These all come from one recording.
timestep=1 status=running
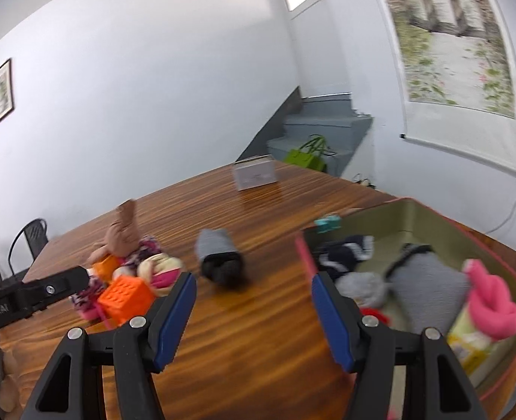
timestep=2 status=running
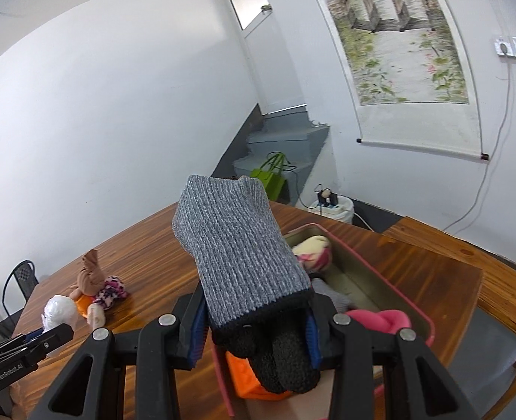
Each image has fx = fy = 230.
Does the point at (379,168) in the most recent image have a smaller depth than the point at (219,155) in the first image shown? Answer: yep
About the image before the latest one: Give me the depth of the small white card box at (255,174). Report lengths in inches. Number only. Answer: 23.2
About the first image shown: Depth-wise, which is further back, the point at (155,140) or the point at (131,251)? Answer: point at (155,140)
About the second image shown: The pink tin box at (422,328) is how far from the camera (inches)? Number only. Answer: 5.4
